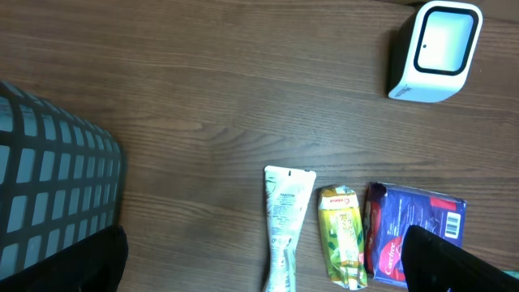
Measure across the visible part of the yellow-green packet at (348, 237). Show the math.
Real size ≈ 5.6 cm
Endpoints: (322, 240), (363, 236)
Apparent size = sqrt((363 - 322)^2 + (240 - 236)^2) = 41 px
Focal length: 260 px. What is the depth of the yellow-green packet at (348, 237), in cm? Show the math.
Distance from the camera = focal length * real size / apparent size = 260 * 5.6 / 41 = 35.5 cm
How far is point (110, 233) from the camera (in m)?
0.087
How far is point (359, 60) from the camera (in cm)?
43.0
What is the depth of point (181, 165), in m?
0.414
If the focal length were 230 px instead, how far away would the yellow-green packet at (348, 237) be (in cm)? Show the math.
Distance from the camera = focal length * real size / apparent size = 230 * 5.6 / 41 = 31.4 cm
